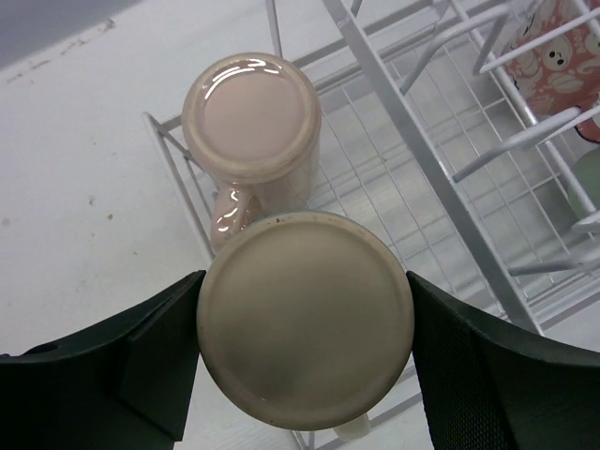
The upside-down beige mug measures 3 in across.
The distance between the lens and the upside-down beige mug is 5 in.
The z-distance from the camera to the rack is 5 in.
